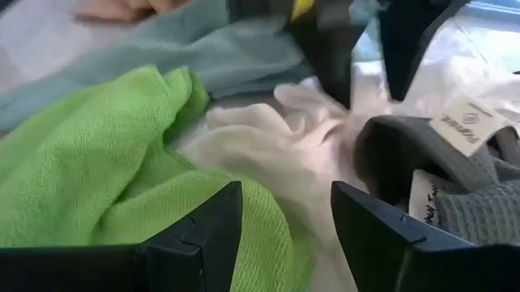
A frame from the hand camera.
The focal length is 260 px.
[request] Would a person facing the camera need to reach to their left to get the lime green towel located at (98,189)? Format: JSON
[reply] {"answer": "no"}
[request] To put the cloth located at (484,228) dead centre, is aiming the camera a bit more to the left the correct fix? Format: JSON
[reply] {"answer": "no"}
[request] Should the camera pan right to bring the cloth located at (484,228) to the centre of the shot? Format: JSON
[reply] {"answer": "yes"}
